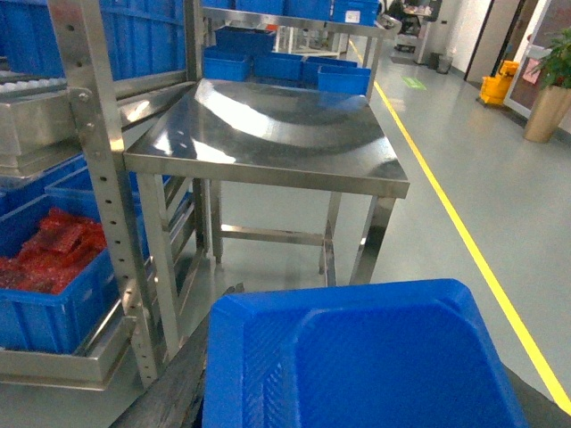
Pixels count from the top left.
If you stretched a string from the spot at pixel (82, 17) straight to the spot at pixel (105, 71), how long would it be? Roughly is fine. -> 0.08 m
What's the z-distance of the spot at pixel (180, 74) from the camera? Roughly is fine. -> 1.11 m
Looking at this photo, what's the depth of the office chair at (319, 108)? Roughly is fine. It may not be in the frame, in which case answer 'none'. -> none
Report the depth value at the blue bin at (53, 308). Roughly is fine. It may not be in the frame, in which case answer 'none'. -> 0.72 m
